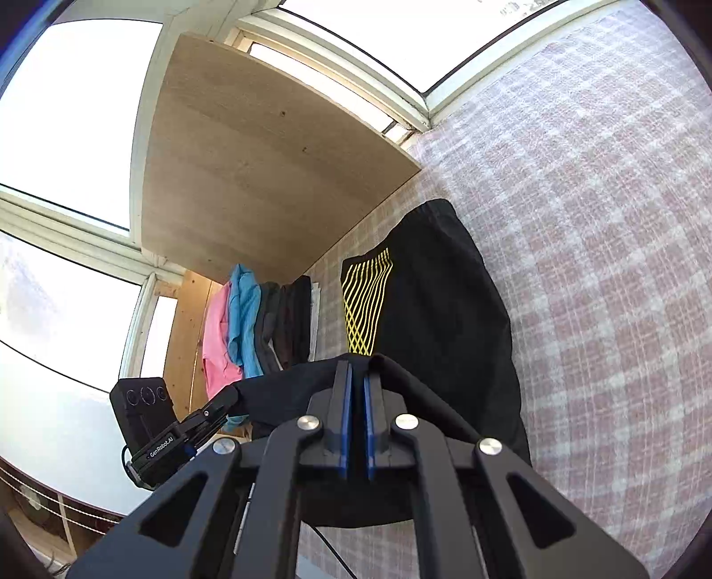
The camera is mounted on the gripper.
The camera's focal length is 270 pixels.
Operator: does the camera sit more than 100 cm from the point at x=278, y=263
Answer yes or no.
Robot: No.
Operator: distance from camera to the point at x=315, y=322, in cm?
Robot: The point at x=315, y=322 sits about 45.8 cm away.
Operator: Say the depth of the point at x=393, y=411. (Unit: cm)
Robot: The depth is 8.5 cm.
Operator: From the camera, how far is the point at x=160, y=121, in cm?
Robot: Estimated at 27.5 cm.
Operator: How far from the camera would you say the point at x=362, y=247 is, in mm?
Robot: About 403 mm from the camera.
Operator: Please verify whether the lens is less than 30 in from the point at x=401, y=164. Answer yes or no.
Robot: Yes.
